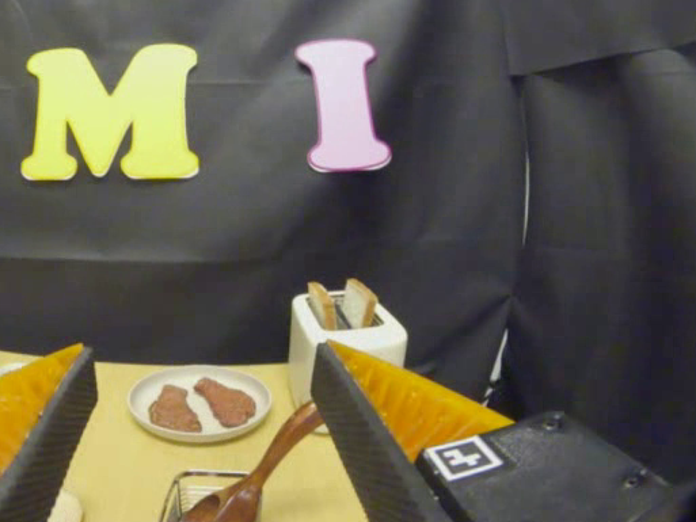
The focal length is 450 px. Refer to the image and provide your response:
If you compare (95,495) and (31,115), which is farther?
(31,115)

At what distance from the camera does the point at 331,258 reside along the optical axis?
34.17 inches

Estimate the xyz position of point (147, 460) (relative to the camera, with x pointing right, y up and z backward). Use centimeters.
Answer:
(-21.4, -29.4, -44.7)

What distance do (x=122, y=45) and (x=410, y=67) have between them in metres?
0.60

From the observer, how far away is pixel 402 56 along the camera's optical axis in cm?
81.9

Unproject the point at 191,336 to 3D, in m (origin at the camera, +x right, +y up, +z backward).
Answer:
(-0.295, -0.178, -0.810)

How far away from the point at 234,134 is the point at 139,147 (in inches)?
7.26

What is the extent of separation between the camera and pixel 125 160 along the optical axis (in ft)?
2.32

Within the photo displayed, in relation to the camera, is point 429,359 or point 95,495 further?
point 429,359

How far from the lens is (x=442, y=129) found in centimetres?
89.3

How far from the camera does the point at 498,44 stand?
2.934ft

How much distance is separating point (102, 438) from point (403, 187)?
0.74m

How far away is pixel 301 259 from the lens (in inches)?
33.34

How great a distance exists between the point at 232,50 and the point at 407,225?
539 millimetres

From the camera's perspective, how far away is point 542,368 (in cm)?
93.3

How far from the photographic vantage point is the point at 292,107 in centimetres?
78.1

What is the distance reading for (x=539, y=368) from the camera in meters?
0.94

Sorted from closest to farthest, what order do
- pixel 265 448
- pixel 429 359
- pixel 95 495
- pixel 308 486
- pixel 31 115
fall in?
pixel 95 495, pixel 308 486, pixel 265 448, pixel 31 115, pixel 429 359

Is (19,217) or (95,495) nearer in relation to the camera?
(95,495)

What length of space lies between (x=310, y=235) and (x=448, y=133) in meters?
0.39

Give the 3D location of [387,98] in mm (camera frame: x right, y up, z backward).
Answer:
(96, 363, -830)

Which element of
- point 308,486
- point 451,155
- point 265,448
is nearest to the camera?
point 308,486

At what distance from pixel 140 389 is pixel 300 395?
241mm
